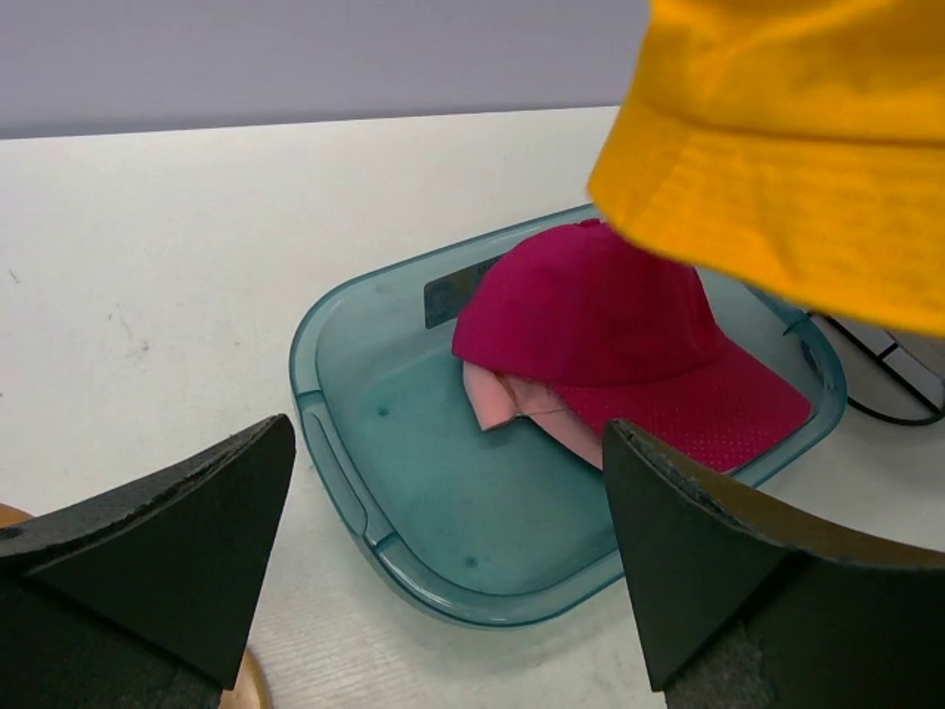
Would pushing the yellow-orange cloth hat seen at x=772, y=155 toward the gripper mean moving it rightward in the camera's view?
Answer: no
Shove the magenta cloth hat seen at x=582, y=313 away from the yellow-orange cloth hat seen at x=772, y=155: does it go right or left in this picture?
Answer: left
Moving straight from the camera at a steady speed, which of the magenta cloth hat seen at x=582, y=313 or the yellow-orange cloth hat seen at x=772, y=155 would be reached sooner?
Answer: the yellow-orange cloth hat
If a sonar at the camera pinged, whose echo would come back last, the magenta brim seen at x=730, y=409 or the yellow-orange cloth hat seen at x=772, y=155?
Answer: the magenta brim
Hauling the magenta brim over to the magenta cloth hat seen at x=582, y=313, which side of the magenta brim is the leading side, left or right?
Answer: left
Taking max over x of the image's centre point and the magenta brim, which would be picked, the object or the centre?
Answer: the object
